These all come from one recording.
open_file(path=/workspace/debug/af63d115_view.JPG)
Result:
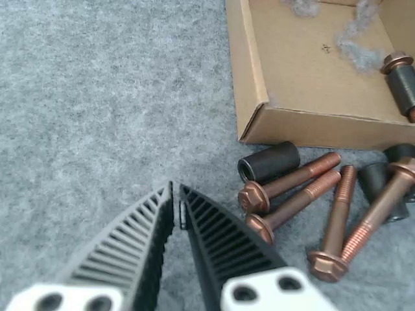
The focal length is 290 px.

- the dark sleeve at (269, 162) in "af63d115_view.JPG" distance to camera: 17.1 cm
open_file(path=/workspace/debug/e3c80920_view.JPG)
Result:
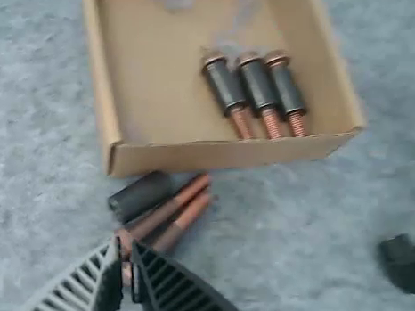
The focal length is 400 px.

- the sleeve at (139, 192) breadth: 1.8 cm
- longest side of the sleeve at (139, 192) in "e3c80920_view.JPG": 4.0 cm
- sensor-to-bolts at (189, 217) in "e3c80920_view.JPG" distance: 22.9 cm
